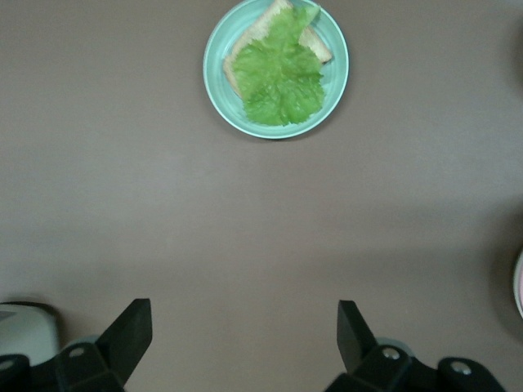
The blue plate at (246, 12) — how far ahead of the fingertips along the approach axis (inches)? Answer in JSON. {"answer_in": 11.8}
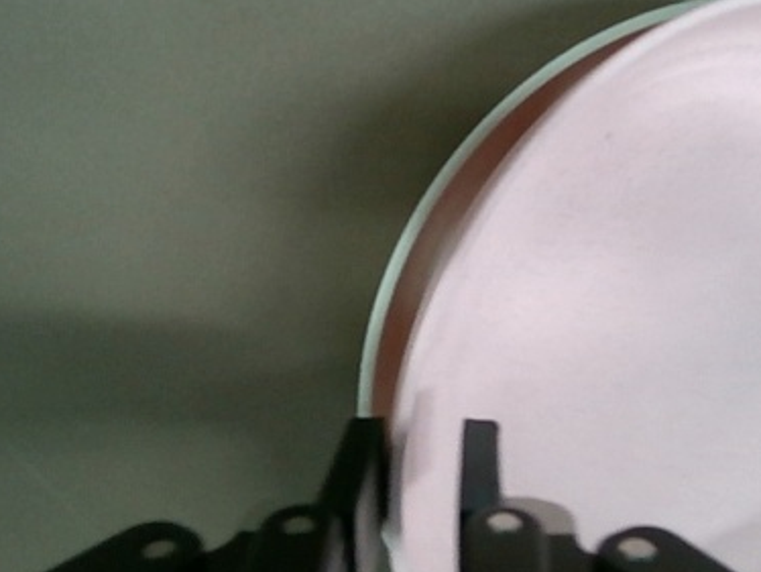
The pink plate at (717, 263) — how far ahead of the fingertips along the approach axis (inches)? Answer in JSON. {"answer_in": 1.9}
